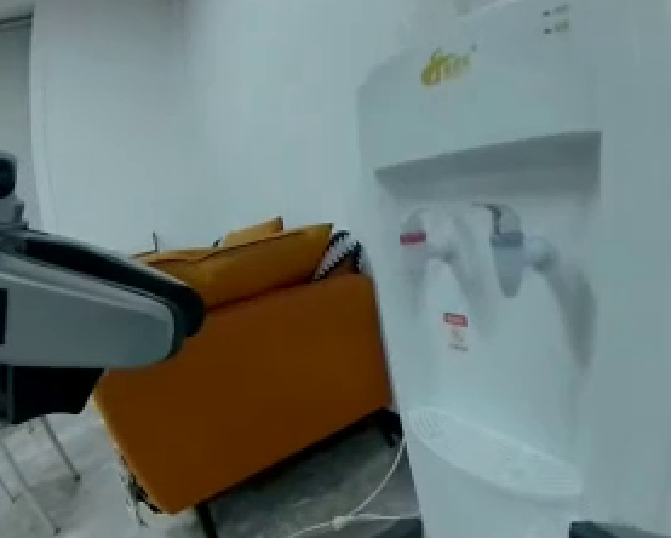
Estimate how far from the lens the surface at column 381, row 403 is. 102.7 cm
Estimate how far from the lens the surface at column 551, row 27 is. 19.1 cm
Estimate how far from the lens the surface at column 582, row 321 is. 23.1 cm
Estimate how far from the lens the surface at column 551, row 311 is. 25.8 cm
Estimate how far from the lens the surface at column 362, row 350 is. 98.8 cm
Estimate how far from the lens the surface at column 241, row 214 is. 187.5 cm
